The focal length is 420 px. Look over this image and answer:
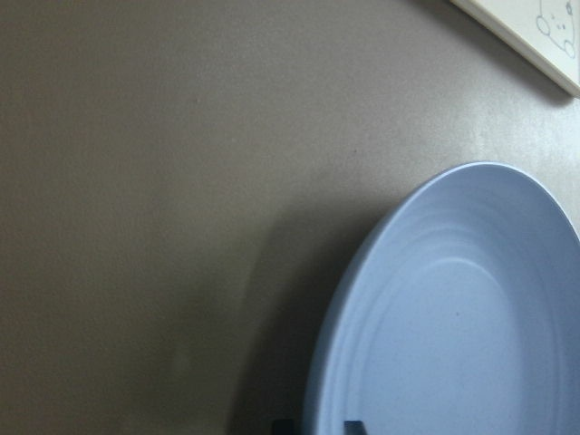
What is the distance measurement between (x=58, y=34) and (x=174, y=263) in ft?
0.26

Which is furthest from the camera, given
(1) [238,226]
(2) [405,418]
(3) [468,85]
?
(3) [468,85]

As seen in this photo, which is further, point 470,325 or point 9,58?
point 470,325

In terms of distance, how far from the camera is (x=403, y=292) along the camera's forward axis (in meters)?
0.20

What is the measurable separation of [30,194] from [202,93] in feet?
0.21

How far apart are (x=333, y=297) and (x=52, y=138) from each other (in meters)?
0.11

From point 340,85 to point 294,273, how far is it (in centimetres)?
8.6

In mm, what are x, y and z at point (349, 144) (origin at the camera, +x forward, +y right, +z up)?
(189, 26, 34)

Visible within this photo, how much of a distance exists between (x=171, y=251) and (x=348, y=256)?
0.08 m

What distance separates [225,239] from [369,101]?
0.323 feet

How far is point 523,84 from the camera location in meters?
0.28

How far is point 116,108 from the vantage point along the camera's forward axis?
5.31 inches

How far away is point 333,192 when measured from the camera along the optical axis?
0.18 m

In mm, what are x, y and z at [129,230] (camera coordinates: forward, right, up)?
(135, -51, -3)

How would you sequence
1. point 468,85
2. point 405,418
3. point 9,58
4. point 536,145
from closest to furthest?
1. point 9,58
2. point 405,418
3. point 468,85
4. point 536,145

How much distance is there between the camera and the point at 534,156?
0.923ft

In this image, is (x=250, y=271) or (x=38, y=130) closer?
(x=38, y=130)

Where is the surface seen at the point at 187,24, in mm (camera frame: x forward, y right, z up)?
(150, -37, 70)

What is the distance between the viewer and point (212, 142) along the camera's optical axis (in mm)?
153

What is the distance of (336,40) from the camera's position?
0.19 m

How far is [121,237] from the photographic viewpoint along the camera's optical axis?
0.437 ft

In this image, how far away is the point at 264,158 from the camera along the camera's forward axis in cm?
16.5

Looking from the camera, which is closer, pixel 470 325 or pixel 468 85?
pixel 470 325
